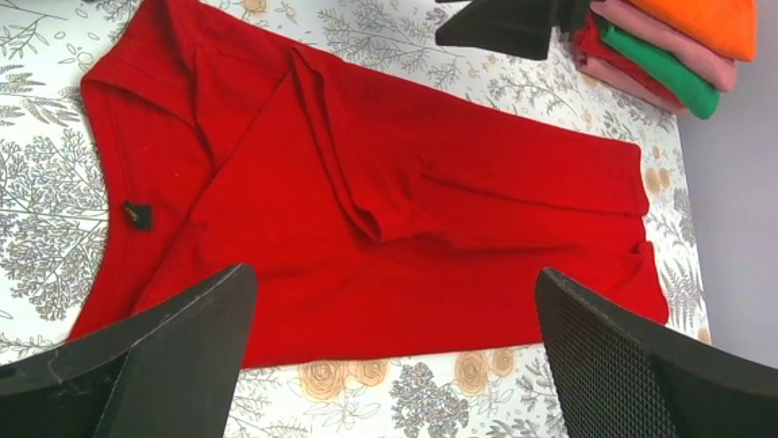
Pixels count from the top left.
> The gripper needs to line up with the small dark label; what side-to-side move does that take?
left by 15.1 cm
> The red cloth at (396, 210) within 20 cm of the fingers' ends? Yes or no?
no
